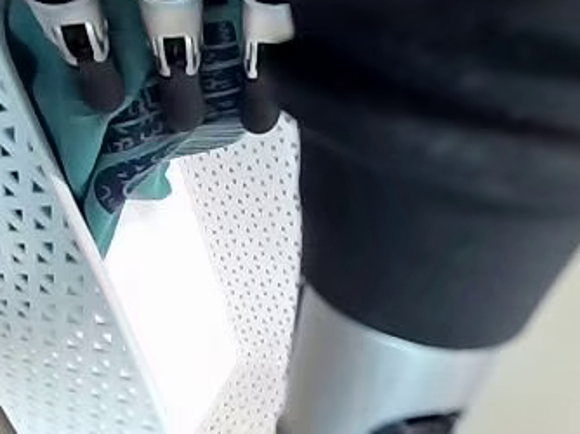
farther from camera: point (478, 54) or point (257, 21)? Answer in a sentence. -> Out of point (478, 54) and point (257, 21), the one further from the camera is point (257, 21).
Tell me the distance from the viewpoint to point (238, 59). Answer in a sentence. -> By my estimate, point (238, 59) is 15.5 cm from the camera.
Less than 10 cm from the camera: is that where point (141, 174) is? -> Nope.
